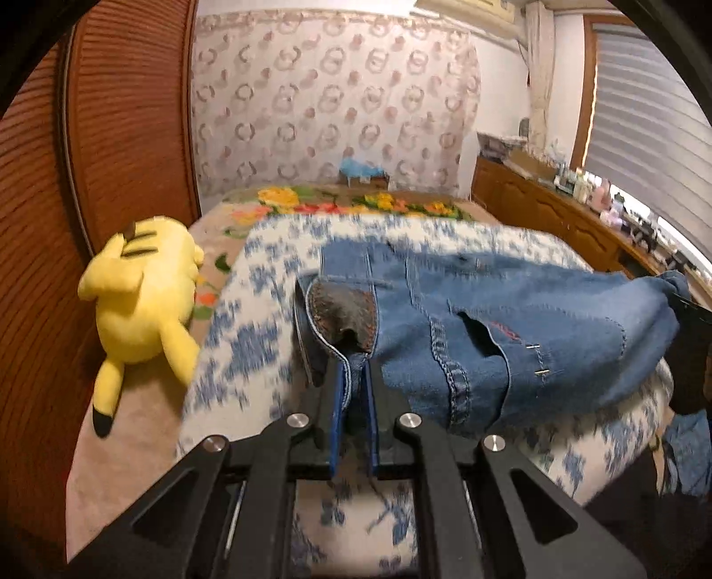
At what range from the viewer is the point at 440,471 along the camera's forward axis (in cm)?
5.5

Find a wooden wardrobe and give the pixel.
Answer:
[111, 156]

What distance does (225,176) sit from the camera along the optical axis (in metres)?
1.853

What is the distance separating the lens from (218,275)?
65.4 cm

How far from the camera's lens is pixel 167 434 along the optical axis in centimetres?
34.6

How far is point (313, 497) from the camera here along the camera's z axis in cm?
14.0

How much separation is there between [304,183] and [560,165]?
2.023 metres

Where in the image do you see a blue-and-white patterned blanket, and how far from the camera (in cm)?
(249, 311), 26.8 cm

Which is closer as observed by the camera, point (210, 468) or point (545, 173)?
point (210, 468)

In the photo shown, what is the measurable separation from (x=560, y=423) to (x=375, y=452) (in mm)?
219

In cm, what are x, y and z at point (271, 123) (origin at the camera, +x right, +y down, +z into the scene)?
(-61.1, -127.6, 167.1)

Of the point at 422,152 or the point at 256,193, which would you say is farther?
the point at 422,152

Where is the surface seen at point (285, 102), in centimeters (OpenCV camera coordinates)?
(-50.5, -141.0, 159.0)

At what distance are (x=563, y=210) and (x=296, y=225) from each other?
1630mm

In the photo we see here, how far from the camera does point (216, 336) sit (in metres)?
0.238

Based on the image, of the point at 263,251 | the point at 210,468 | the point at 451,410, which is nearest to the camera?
the point at 210,468

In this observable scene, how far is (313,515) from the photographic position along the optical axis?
0.423 ft

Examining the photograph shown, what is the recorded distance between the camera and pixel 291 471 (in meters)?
0.062

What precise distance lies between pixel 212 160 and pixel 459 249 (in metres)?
2.095

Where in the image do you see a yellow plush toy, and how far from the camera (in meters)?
[142, 303], 0.369 meters
